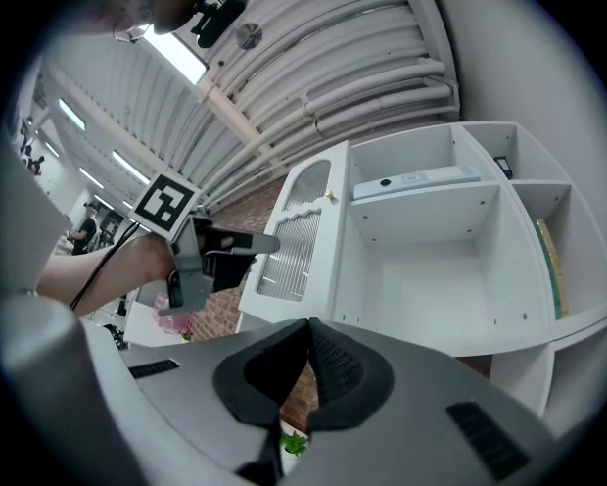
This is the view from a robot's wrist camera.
- Is a door visible?
- Yep
- Between pixel [269, 173] and pixel [315, 314], which is further from where the shot was taken?
- That would be pixel [269, 173].
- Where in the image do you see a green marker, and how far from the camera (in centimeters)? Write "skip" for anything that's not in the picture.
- skip
